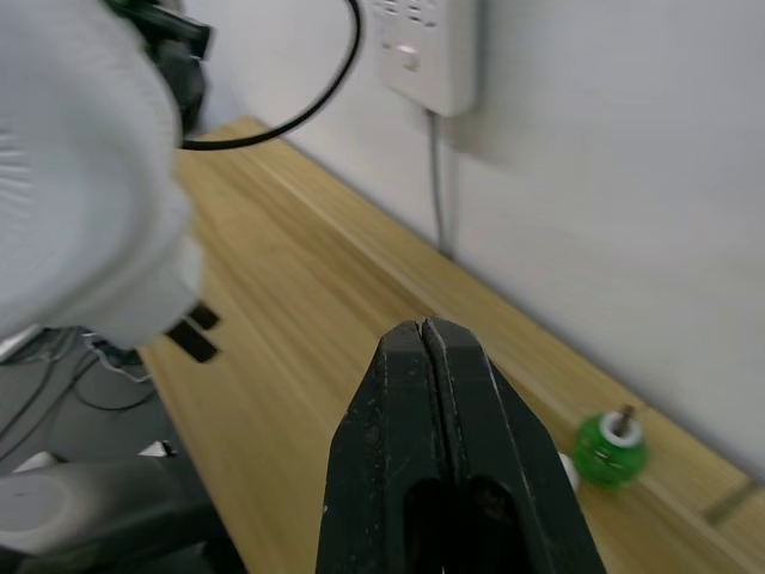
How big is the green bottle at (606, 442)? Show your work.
True span ~ 4.7 cm
Endpoints: (597, 415), (621, 487)
Span in the image = sqrt((621 - 597)**2 + (487 - 415)**2) = 76 px
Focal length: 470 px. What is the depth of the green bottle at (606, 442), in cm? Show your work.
Distance = focal length * true span / span in the image = 470 * 4.7 / 76 = 29.1 cm
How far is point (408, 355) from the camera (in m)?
0.078
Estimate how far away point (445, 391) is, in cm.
7.0
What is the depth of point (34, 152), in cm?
6.9
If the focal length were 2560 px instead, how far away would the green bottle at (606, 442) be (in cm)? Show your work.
Distance = focal length * true span / span in the image = 2560 * 4.7 / 76 = 158.3 cm
